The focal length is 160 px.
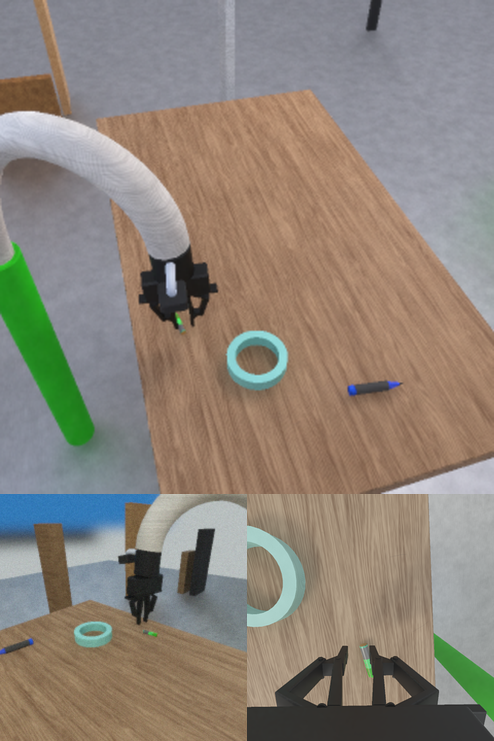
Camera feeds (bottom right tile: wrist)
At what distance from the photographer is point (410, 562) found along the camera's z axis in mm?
181

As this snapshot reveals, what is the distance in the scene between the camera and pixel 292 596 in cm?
16.2

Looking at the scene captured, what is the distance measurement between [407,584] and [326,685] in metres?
0.17

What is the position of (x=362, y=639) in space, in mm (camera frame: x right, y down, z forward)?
(-11, 29, 199)

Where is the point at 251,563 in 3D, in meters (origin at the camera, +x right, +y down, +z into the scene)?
(-0.142, -0.065, 0.177)

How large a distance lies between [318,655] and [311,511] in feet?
0.56

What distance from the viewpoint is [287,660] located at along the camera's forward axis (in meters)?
0.20

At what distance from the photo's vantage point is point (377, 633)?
0.20 meters

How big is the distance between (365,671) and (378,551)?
15.1 cm

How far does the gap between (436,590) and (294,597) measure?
0.93 m

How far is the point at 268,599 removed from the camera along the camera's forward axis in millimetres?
187

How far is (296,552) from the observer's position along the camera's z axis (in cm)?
17.6

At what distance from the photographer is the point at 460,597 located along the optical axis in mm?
967

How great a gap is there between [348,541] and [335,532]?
0.69 inches

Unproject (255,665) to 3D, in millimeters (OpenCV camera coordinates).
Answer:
(-158, 66, 205)

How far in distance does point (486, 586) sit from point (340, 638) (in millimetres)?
1061

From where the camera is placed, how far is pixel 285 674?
20.8 cm

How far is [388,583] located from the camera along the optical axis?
0.607ft
